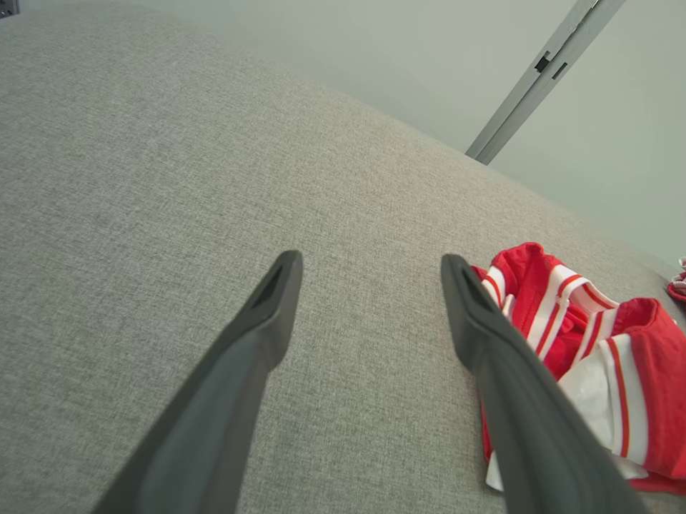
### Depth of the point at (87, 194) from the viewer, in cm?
18.4 cm

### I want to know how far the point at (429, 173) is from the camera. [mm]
343 mm

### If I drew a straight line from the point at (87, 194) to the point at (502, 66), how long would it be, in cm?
68.6 cm

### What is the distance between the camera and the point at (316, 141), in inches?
11.7 in

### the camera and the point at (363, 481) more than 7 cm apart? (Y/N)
Y

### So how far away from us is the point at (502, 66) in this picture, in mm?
618 mm

